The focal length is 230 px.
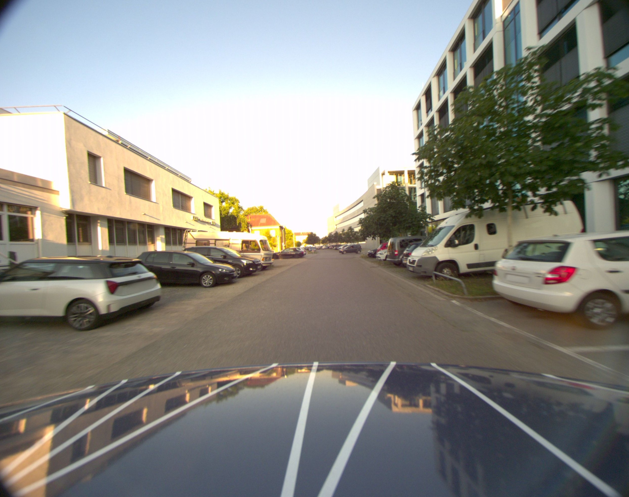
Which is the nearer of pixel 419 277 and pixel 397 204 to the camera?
pixel 419 277

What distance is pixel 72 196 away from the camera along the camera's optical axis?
1150 cm

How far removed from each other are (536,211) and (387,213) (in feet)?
29.8

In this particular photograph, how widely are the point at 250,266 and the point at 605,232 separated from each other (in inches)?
593

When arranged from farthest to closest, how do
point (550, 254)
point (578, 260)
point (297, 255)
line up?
point (297, 255) → point (550, 254) → point (578, 260)

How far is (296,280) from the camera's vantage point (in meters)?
11.1

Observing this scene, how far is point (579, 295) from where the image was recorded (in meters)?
3.47

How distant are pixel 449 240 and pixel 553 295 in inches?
183

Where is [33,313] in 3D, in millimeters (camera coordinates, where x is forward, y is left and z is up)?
(4571, 5544, -1288)

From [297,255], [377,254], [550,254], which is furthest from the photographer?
[297,255]

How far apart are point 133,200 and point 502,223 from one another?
804 inches

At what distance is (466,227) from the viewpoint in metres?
7.96

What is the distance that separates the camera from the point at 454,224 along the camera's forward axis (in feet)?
27.9

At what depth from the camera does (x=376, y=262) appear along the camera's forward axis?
18918 mm

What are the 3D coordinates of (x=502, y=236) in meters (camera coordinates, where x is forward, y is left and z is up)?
(7.78, -6.45, 0.43)

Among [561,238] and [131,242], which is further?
[131,242]

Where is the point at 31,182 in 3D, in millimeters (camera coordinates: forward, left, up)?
(10134, 12407, 2873)

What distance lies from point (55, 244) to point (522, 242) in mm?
19636

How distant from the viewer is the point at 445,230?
872 cm

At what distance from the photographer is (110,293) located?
4814 mm

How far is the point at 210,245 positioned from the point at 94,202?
6292mm

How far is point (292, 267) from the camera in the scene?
18075 mm

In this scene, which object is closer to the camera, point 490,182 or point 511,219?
point 490,182
